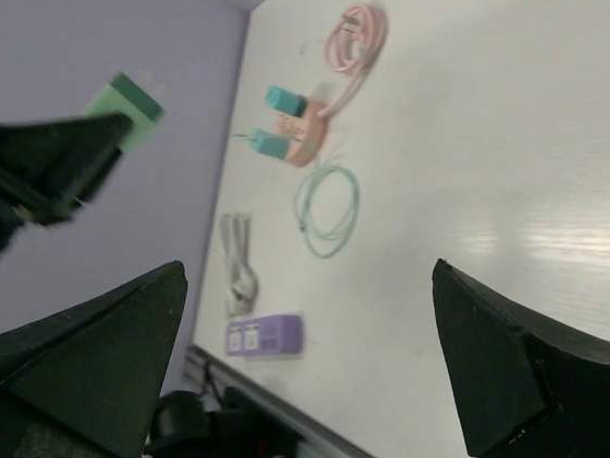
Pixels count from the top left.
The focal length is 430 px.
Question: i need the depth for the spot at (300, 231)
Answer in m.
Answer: Along the camera's viewing axis, the spot at (300, 231) is 0.602 m out.

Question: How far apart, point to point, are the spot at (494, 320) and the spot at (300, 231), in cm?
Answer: The distance separating the spot at (494, 320) and the spot at (300, 231) is roughly 51.2 cm.

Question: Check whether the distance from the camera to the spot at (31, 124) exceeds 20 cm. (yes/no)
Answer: Yes

